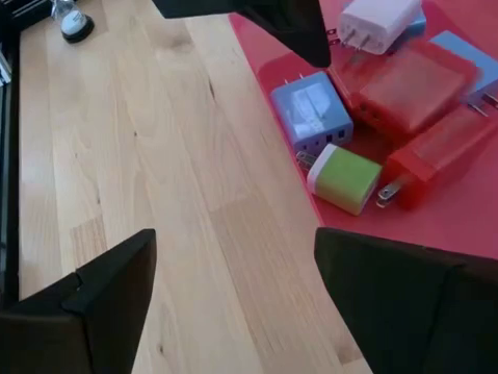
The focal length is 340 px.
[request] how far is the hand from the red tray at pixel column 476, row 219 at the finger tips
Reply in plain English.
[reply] Around 19.2 centimeters, I'd say.
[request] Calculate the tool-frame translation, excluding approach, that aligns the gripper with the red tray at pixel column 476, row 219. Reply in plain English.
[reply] The gripper should go 16.0 centimeters right and 3.9 centimeters down.
